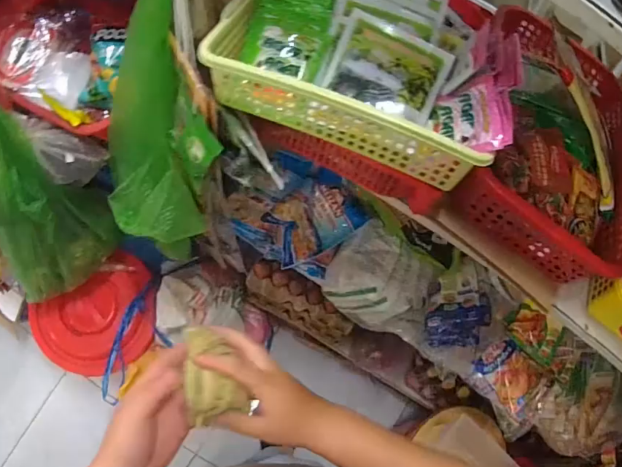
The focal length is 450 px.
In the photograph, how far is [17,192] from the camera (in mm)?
661

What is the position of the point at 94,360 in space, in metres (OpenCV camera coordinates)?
(-0.526, 0.317, 0.984)

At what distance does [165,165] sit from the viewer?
61.5 cm

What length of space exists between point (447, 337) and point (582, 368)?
42.0cm

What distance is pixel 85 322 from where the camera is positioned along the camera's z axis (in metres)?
0.993

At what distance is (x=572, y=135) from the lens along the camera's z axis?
1.906ft

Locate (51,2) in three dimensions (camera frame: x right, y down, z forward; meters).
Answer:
(-0.557, -0.544, 0.799)

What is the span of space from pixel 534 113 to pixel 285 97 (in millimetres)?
390

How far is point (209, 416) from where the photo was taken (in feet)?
1.204

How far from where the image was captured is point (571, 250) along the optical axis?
508 mm

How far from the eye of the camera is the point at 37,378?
1.236 metres

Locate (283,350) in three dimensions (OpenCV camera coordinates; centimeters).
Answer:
(-8.6, 39.5, 149.1)

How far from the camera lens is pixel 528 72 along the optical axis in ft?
1.984

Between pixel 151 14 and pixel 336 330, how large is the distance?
95.0cm

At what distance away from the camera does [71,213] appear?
795 millimetres
